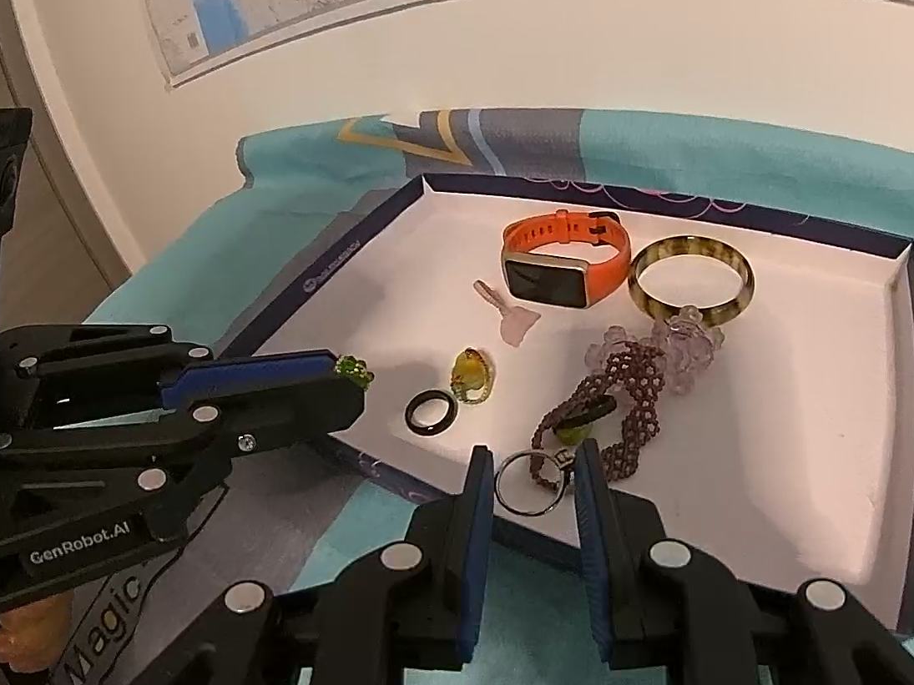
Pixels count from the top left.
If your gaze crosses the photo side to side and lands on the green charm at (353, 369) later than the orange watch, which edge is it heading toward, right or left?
left
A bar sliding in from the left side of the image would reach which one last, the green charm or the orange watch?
the orange watch
